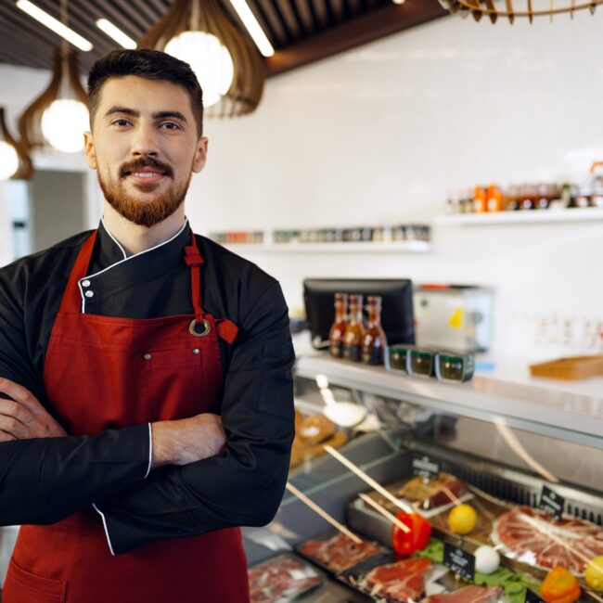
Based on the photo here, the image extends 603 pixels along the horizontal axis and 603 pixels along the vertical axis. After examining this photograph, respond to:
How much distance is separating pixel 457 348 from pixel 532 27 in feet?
6.89

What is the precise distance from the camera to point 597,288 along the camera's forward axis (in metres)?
3.64

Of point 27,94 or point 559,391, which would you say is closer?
point 559,391

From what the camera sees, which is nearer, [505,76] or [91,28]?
[505,76]

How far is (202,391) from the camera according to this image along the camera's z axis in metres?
1.37

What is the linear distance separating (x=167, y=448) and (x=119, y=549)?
24 centimetres

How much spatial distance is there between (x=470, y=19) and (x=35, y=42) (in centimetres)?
408

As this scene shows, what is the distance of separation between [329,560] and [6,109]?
6889 mm

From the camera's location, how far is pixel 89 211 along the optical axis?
7.73 m

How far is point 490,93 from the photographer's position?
4074 mm

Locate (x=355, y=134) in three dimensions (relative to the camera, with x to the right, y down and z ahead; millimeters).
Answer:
(450, -1380, 4996)

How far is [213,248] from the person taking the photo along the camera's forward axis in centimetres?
150

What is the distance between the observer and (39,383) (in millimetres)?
1361

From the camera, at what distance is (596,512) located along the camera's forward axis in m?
1.83

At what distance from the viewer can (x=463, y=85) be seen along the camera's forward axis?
4.23m

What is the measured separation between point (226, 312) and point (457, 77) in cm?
354

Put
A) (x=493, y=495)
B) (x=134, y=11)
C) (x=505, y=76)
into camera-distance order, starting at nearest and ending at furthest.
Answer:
(x=493, y=495) < (x=505, y=76) < (x=134, y=11)

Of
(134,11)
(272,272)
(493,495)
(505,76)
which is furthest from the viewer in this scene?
(272,272)

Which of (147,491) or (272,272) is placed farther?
(272,272)

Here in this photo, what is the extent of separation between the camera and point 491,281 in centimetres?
418

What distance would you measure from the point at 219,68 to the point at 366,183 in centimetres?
257

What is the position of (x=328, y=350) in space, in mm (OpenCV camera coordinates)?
(119, 212, 2627)

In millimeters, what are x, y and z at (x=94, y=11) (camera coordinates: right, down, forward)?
(-1698, -2374, 4938)
